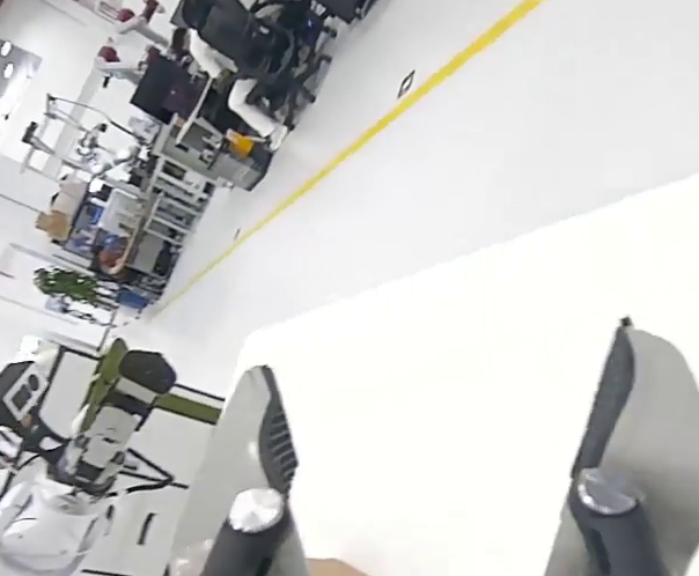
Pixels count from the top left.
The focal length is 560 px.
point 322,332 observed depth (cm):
65
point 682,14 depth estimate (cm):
119
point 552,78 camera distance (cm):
150
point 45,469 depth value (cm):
61
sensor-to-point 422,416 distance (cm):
42
